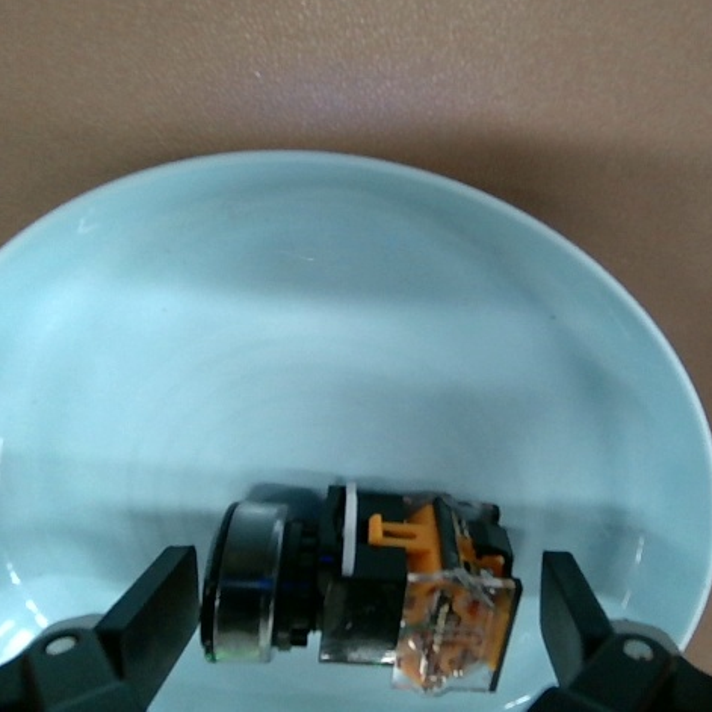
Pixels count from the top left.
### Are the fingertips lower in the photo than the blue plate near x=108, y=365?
Yes

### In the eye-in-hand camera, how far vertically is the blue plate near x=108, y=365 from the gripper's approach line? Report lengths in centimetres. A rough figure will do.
Up: 6 centimeters

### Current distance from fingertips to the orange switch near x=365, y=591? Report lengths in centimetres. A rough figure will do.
4 centimeters

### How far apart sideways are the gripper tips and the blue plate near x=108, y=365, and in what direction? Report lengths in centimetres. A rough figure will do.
Left: 6 centimeters

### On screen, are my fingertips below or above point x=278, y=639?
Above

